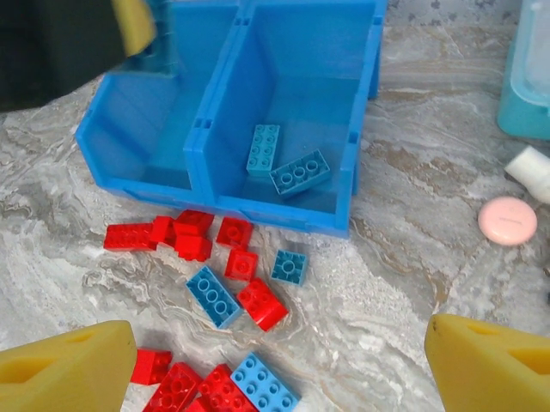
(1) I need to line up with the blue bin at column 284, row 215. How far sideways? Measure in cm. Reply in plain English.
Solution: Seen from the wrist camera, the blue bin at column 284, row 215 is offset from the fingertips by 0.8cm right.
(2) What's the approach-axis offset to the blue bin at column 284, row 215 from the fingertips? Measure in cm. Reply in plain English.
Solution: The forward offset of the blue bin at column 284, row 215 from the gripper's fingertips along the tool axis is 22.9cm.
